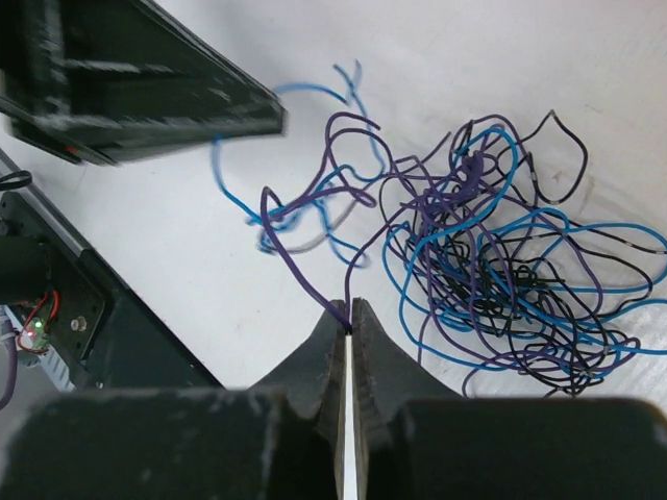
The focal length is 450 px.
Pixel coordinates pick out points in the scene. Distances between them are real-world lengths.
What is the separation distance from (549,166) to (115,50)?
8.08 inches

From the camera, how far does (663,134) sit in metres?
0.203

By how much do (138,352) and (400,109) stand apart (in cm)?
28.3

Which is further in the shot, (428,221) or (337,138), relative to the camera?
(337,138)

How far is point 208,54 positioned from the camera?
18.8 cm

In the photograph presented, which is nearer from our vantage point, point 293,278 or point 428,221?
point 428,221

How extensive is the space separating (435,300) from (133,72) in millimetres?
183

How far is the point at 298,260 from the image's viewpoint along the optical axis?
0.988 feet

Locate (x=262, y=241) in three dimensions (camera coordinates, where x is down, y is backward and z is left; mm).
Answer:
(-6, -317, 49)

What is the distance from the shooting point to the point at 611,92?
21.4cm

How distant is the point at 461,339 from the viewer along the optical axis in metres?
0.246

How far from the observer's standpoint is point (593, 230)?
0.216 meters

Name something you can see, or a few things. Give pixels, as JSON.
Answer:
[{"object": "purple wire", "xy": [303, 281]}]

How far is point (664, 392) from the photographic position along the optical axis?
0.199m

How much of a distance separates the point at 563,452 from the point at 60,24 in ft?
0.673

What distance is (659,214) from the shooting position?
202 mm

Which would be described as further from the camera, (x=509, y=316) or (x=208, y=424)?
(x=509, y=316)

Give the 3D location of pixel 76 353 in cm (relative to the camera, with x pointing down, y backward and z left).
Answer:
(9.3, -41.0, 23.0)
